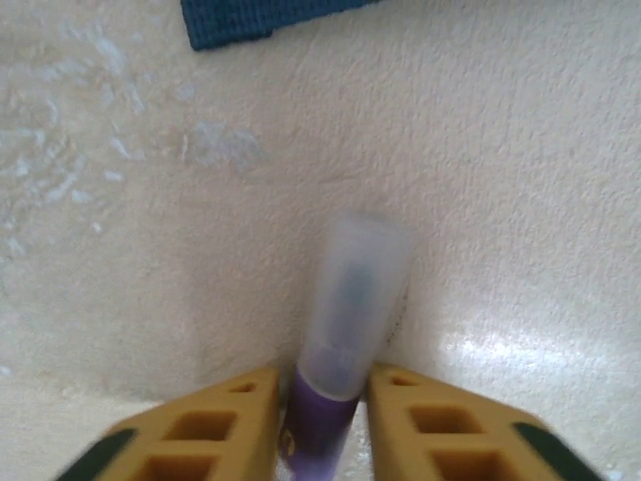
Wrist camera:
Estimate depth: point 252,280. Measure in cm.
Its depth is about 8.6 centimetres.
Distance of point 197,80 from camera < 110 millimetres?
Yep.
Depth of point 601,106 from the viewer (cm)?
It's roughly 7.3 centimetres from the lens.
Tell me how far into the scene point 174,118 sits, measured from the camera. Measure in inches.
It's 3.0 inches away.
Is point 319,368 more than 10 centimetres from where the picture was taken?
Nope.
